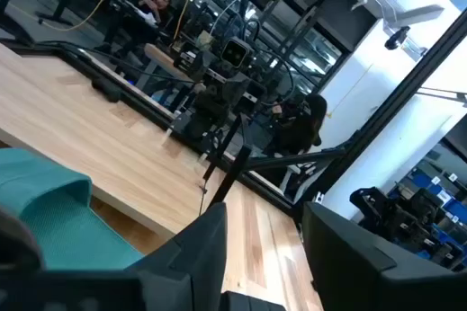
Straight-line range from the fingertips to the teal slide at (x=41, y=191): 201 mm.
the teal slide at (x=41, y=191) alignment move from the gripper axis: 165 mm to the left and 41 mm down.
